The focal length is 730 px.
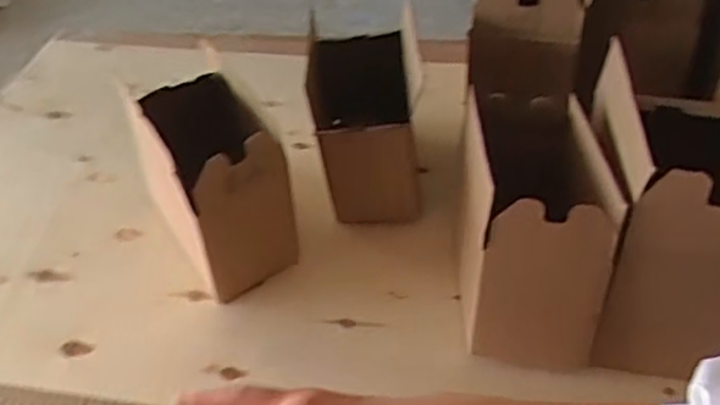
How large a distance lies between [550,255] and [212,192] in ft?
1.005

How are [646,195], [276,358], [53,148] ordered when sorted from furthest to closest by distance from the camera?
1. [53,148]
2. [276,358]
3. [646,195]

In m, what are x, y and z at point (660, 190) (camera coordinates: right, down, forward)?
(0.227, -0.009, 0.554)

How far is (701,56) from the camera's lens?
2.900ft

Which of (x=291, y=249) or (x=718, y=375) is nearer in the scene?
(x=718, y=375)

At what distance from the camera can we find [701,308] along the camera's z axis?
0.606 meters

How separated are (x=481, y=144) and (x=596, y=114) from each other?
0.162m

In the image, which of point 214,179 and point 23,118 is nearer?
point 214,179

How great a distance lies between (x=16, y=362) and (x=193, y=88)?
328 millimetres

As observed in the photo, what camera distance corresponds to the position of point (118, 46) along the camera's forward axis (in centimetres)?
121.1

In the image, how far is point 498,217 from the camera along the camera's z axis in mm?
587

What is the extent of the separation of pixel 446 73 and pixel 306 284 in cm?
38.7

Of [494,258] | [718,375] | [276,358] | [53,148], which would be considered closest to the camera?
[718,375]

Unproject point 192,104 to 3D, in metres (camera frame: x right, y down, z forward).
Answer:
(-0.180, -0.105, 0.786)

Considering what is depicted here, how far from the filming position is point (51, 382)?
72.1 centimetres

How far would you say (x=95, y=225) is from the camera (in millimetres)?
862

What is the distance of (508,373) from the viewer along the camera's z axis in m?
0.680

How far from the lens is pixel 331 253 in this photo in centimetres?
79.1

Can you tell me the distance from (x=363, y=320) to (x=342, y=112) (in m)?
0.300

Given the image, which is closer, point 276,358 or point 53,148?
point 276,358

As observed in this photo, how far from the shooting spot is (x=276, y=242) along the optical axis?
0.756m

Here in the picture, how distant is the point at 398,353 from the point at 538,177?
234 millimetres

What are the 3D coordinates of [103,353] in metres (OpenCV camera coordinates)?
(-0.255, 0.150, 0.729)
